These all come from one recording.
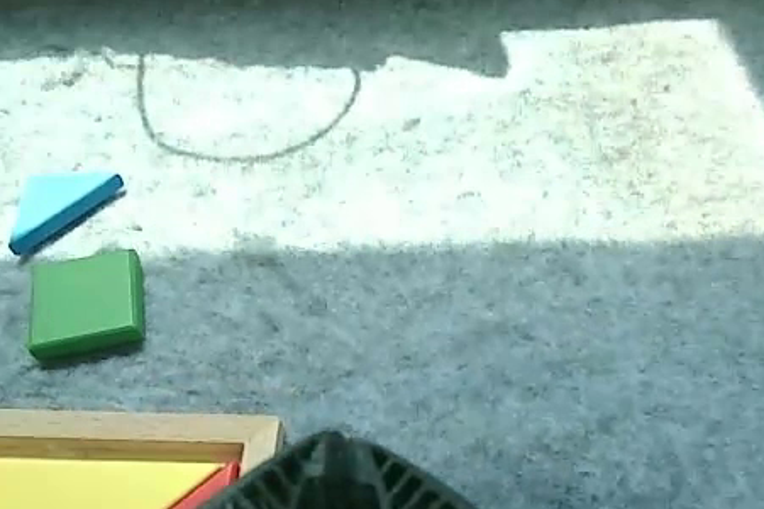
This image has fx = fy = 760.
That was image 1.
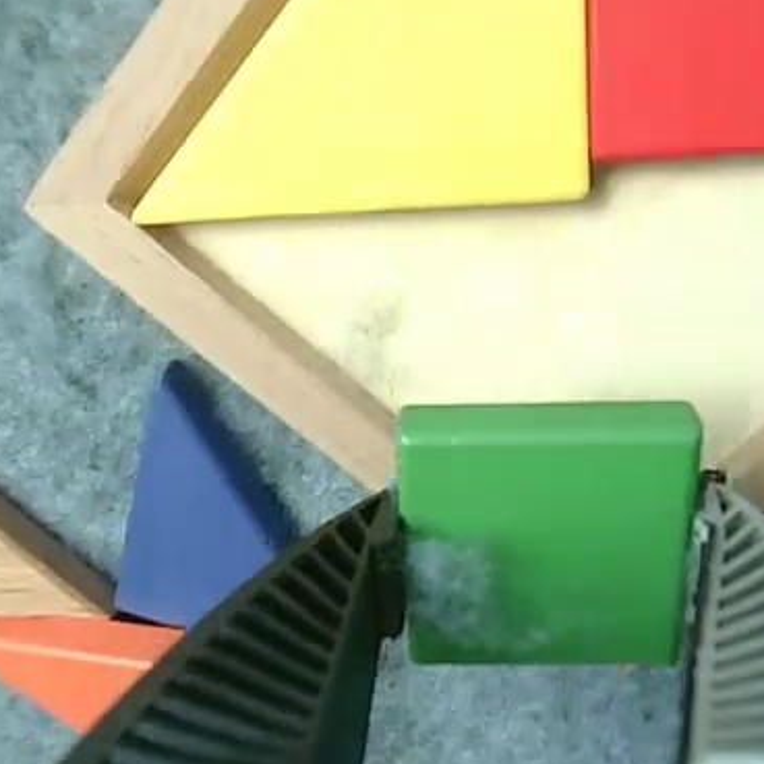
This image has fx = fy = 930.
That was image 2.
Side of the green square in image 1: left.
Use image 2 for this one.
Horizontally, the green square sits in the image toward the right.
